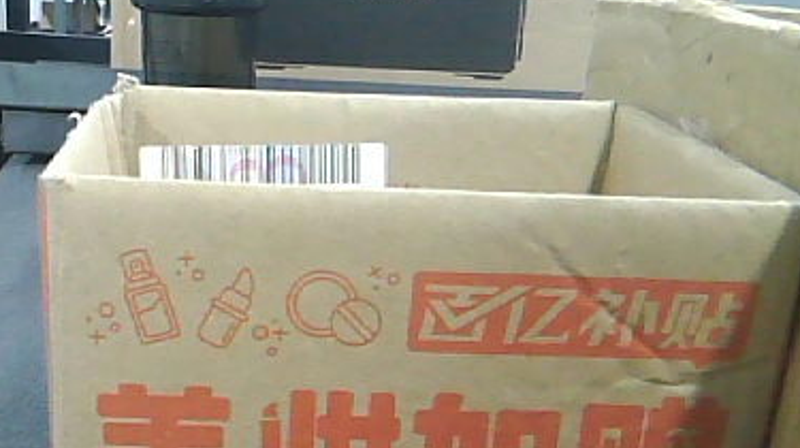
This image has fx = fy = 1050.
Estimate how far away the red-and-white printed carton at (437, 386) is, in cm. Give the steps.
True size: about 19.6 cm
Opposite edges: (50, 374), (770, 398)
Apparent size = sqrt((770 - 50)^2 + (398 - 374)^2) = 720 px
Depth = focal length * true size / apparent size = 1050 * 19.6 / 720 = 28.6 cm
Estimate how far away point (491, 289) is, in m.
0.273
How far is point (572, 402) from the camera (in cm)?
28.6
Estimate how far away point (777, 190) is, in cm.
29.1
